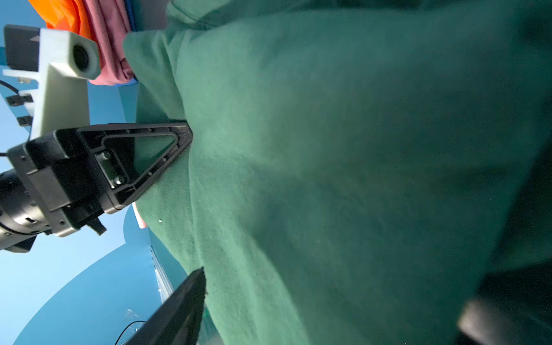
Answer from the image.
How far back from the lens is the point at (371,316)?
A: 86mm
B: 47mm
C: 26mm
A

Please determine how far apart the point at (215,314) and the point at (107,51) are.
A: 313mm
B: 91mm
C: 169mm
A

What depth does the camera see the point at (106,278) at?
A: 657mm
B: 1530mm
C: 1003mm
A

